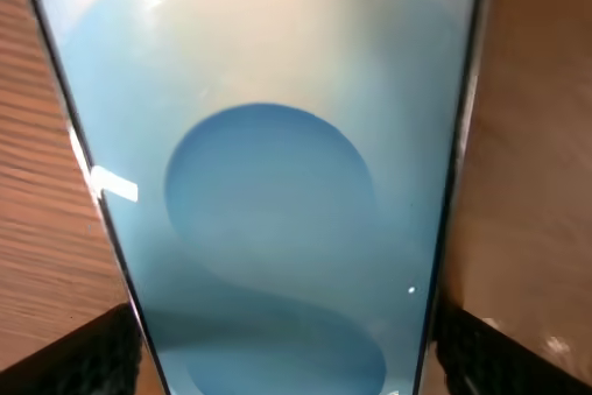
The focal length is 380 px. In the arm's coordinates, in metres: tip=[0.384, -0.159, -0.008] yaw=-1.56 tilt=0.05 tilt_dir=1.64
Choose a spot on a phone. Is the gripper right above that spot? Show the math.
Phone: pixel (266, 97)
Where the gripper would land: (292, 327)
Gap right in the picture ≈ -0.004 m
Gap up in the picture ≈ 0.058 m
Picture right, in the arm's axes = (cos(yaw), sin(yaw)) = (cos(-1.56), sin(-1.56)) = (0.011, -1.000)
Picture up, in the arm's axes = (-sin(yaw), cos(yaw)) = (1.000, 0.011)
Move = gap right · picture right + gap up · picture up = -0.004 · (0.011, -1.000) + 0.058 · (1.000, 0.011) = (0.058, 0.005) m
Goal = tip + move = (0.384, -0.159) + (0.058, 0.005) = (0.442, -0.154) m
Length of the move = √(0.058² + 0.005²) = 0.058 m
Lined up (within 0.02 m)? 0.058 ≥ 0.02, so no
